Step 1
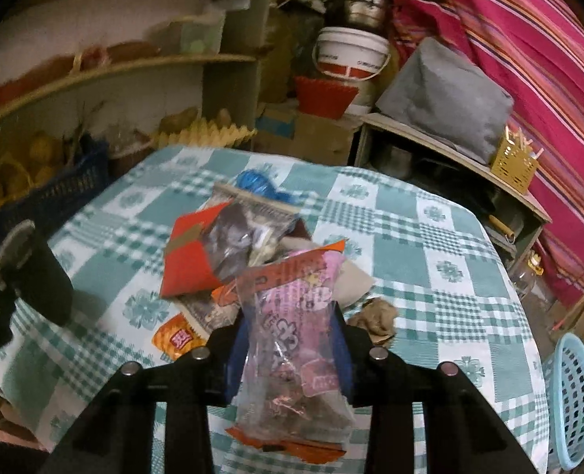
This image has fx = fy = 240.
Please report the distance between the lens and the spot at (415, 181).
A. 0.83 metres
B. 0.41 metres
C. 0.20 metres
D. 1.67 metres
A. 0.83 metres
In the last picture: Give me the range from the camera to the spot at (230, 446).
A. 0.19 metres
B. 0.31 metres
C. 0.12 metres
C. 0.12 metres
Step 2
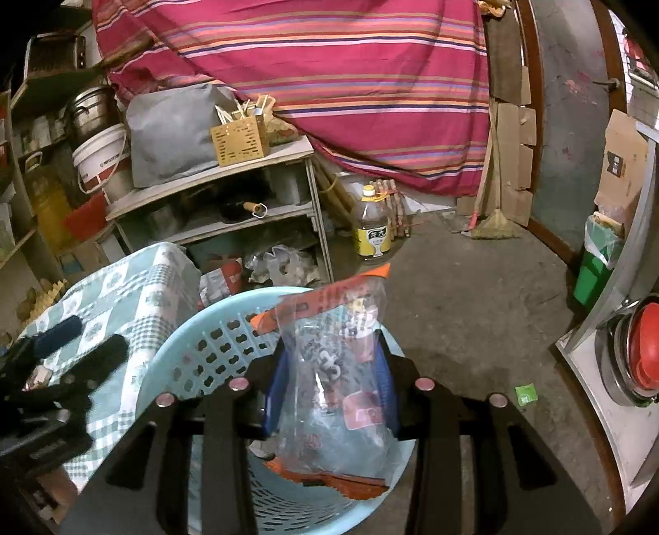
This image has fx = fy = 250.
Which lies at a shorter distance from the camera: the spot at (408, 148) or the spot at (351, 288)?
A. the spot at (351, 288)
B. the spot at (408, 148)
A. the spot at (351, 288)
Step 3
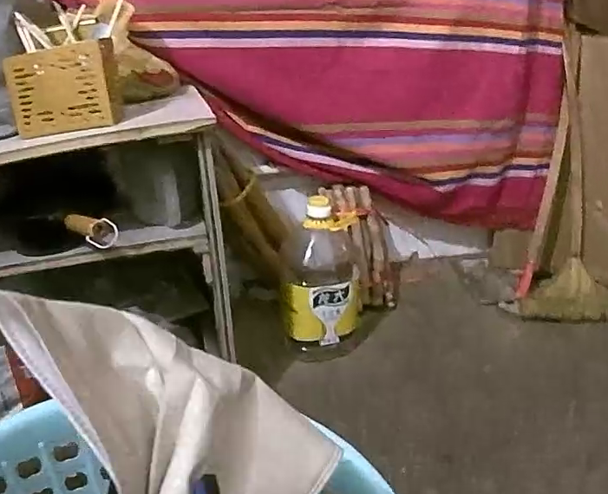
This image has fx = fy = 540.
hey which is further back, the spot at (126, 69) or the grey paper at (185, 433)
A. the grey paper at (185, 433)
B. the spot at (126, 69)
B. the spot at (126, 69)
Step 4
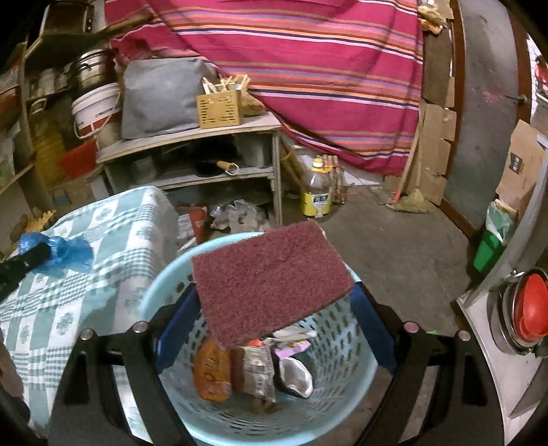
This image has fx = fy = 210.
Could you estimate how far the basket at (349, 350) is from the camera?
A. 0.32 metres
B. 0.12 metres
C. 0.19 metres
C. 0.19 metres
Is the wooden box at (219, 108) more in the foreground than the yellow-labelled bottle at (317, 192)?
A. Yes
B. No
A. Yes
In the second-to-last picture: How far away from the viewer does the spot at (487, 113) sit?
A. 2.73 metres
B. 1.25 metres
B. 1.25 metres
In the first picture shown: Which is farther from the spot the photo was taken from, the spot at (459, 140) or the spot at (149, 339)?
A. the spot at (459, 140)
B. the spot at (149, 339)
A. the spot at (459, 140)
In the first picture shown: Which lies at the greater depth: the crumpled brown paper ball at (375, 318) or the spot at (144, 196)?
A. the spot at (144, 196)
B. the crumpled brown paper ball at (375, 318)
A. the spot at (144, 196)
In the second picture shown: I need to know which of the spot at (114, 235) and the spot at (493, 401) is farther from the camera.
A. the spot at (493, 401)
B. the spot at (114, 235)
B. the spot at (114, 235)
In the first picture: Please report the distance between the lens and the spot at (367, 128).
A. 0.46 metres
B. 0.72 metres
B. 0.72 metres
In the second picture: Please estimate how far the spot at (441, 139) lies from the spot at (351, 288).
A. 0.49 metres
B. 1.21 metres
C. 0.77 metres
B. 1.21 metres
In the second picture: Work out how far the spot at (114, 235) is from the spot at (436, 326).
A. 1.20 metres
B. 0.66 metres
A. 1.20 metres
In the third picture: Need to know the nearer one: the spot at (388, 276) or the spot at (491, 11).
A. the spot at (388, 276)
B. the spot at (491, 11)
B. the spot at (491, 11)
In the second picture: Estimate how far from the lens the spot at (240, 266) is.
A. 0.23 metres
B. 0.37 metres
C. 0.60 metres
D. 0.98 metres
D. 0.98 metres
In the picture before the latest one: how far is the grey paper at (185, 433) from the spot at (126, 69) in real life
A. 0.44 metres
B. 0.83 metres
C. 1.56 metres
B. 0.83 metres
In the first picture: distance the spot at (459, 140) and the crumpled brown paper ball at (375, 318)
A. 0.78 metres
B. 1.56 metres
A. 0.78 metres
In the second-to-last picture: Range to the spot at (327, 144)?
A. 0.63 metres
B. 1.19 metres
B. 1.19 metres
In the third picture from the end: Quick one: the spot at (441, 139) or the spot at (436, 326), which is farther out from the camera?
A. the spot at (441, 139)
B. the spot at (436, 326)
A. the spot at (441, 139)
